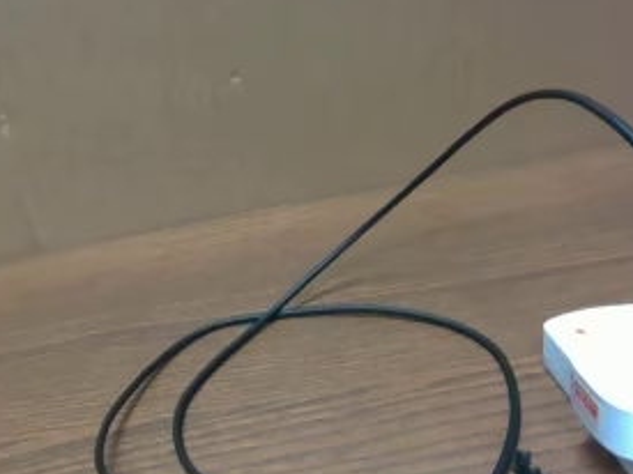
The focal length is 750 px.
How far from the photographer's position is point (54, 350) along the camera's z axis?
1.563ft

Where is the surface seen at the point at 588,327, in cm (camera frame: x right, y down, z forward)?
(12.7, 4.4, 39.6)

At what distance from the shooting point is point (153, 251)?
1.948 ft

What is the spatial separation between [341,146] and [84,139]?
0.690ft

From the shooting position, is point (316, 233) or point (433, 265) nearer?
point (433, 265)

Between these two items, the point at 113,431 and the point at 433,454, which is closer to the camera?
the point at 433,454

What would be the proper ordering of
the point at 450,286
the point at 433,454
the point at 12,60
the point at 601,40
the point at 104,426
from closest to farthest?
the point at 433,454 < the point at 104,426 < the point at 450,286 < the point at 12,60 < the point at 601,40

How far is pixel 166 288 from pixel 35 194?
163 mm

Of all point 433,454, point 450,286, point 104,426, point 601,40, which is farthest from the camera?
point 601,40

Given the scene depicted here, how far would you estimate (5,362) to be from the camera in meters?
0.471

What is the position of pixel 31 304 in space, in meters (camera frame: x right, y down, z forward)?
(-0.217, 0.052, 0.542)

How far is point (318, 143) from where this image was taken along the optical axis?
62.3 cm

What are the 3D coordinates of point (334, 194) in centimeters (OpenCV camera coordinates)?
(1.2, -3.5, 64.2)

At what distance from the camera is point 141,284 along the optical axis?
1.795ft

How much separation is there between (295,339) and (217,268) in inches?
4.64

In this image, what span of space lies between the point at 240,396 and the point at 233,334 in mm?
63

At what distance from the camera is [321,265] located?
20.31 inches

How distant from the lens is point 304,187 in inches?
25.07

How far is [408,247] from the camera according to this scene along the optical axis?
548mm

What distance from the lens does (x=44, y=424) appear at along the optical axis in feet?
1.339

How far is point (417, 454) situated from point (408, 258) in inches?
7.59

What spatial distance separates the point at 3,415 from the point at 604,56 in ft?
1.679

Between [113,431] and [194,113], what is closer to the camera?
[113,431]
